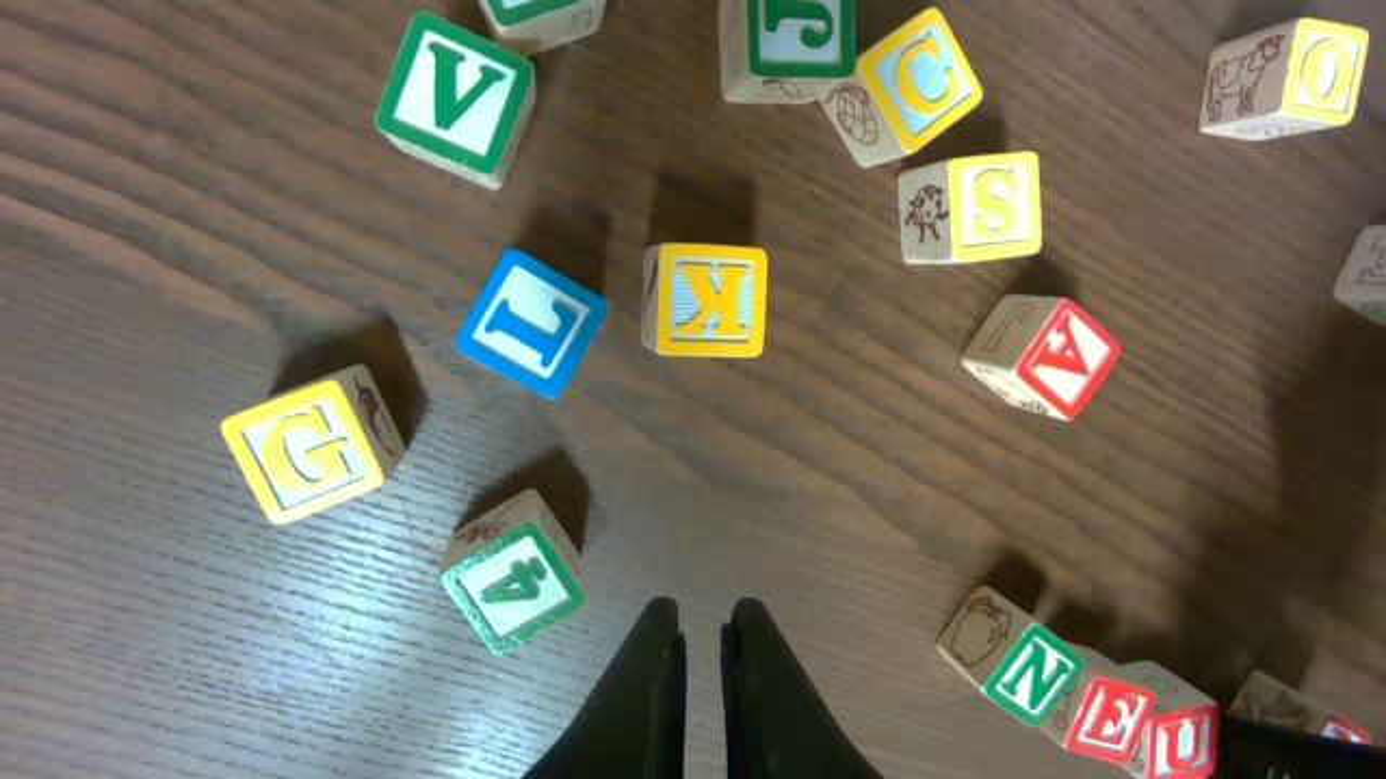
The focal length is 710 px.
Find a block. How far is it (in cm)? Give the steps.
Position in the image: (315, 442)
Opposite edges: (292, 391), (341, 501)
Span in pixels = sqrt((341 - 292)^2 + (501 - 391)^2) = 120 px
Real span: about 3.0 cm
Distance = focal length * real span / span in pixels = 710 * 3.0 / 120 = 17.8 cm
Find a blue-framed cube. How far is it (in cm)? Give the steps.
Position in the image: (535, 317)
Opposite edges: (482, 296), (584, 354)
Span in pixels = sqrt((584 - 482)^2 + (354 - 296)^2) = 117 px
Real span: about 2.9 cm
Distance = focal length * real span / span in pixels = 710 * 2.9 / 117 = 17.6 cm
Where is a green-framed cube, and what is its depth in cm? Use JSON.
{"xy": [787, 35], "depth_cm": 18.4}
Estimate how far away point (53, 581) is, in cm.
19.4
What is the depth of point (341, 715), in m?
0.218
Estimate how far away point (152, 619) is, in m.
0.201
